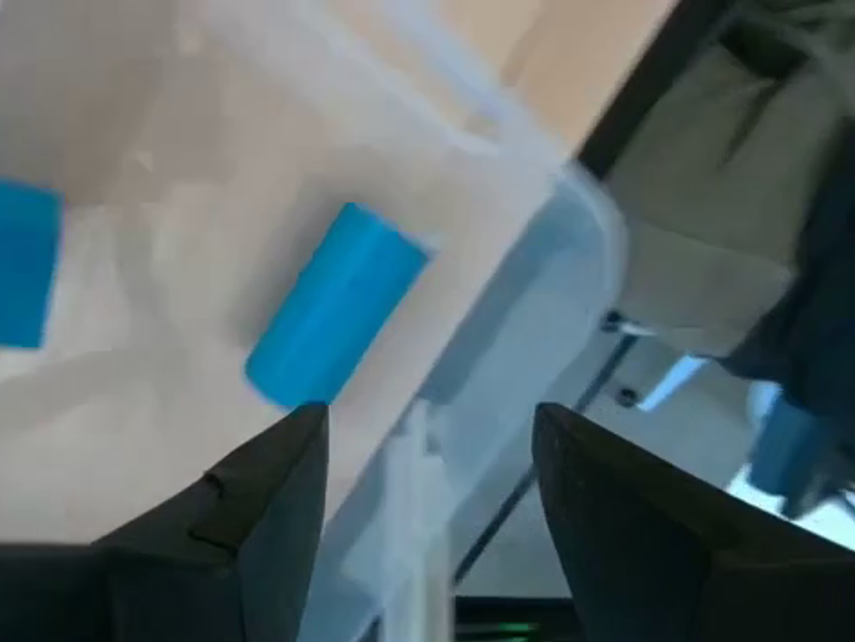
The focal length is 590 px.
To reach the blue cylinder-like block at (x=357, y=277), does the white bin at (x=212, y=116) need to go left or right, judging by the image?
a. right
b. left
-> a.
Vertically in the frame, which direction is the blue cylinder-like block at (x=357, y=277) from the white bin at (x=212, y=116): down or up?
a. up
b. down
-> b.
Will moving the gripper forward by 30 millimetres undershoot the white bin at (x=212, y=116) at the fingertips?
a. No
b. Yes
-> b.
If the gripper moves 200 millimetres straight forward, do its fingertips undershoot the position level with the blue cylinder-like block at (x=357, y=277)?
a. Yes
b. No
-> b.
